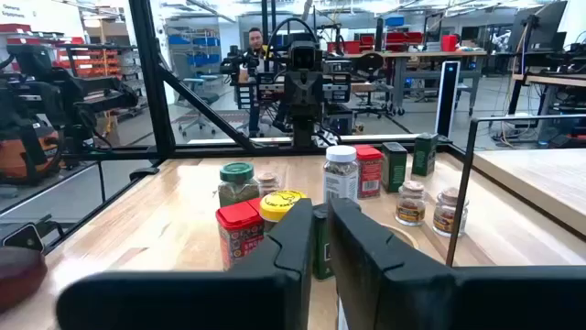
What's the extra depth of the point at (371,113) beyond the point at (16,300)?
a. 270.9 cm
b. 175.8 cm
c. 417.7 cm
c
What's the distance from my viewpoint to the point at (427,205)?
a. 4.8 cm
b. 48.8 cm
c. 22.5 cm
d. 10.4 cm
b
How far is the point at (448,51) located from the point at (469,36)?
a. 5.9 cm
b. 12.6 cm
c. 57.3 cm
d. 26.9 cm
c
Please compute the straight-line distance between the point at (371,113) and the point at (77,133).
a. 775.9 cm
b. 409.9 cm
b
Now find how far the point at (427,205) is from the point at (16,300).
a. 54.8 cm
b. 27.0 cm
a
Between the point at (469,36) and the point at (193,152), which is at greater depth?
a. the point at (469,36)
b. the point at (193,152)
a
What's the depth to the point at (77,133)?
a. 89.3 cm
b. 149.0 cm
a
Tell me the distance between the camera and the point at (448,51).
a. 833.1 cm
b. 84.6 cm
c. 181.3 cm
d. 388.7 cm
d
